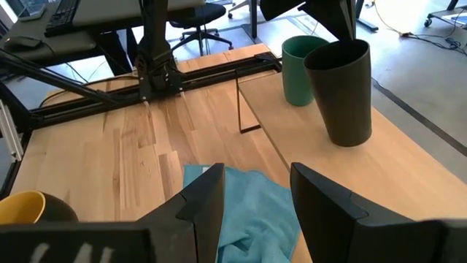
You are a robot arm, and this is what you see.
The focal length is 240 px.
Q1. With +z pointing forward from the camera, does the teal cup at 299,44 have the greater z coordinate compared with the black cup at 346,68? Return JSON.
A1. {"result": "yes"}

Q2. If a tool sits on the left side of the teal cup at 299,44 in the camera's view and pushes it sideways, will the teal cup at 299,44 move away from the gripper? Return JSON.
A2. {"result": "yes"}

